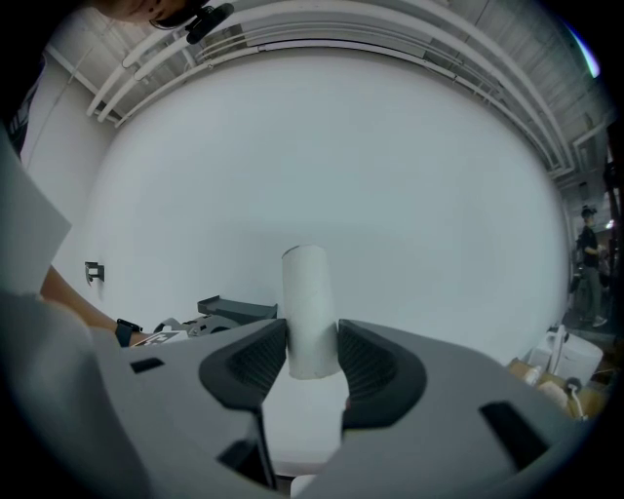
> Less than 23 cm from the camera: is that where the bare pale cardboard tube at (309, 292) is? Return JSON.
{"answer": true}
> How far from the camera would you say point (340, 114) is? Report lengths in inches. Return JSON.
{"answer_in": 16.3}
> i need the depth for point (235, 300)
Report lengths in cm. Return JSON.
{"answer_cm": 35.1}
